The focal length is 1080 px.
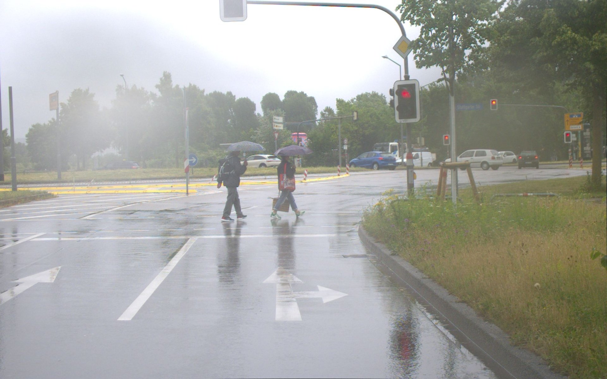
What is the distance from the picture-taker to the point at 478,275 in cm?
1143

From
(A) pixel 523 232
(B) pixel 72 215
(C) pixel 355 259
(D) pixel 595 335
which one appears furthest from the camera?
(C) pixel 355 259

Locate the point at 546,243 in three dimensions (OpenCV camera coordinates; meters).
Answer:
(3.12, 0.74, 13.81)

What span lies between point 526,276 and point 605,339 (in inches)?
130

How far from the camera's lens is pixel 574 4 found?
1236 inches

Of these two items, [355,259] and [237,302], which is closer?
[237,302]

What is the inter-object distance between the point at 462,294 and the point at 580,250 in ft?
8.38

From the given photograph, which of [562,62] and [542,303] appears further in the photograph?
[562,62]

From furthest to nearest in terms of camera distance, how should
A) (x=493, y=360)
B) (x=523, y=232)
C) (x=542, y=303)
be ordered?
(x=523, y=232), (x=542, y=303), (x=493, y=360)

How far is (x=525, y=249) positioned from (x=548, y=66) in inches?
803

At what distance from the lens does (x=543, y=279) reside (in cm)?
1035

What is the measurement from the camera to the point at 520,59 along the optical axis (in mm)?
32937

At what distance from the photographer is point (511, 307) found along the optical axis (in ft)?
29.6

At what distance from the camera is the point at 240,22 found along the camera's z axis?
25.5 m

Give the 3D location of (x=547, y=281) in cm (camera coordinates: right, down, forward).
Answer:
(233, 90, 1023)

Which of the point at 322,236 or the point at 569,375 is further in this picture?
the point at 322,236

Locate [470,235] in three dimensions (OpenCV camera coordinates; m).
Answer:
(2.18, 0.64, 13.97)

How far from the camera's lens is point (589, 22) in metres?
32.7

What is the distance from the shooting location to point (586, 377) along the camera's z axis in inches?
265

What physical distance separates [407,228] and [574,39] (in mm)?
16359

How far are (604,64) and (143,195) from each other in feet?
52.8

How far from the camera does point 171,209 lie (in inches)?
1487

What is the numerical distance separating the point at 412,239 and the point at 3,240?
808 centimetres
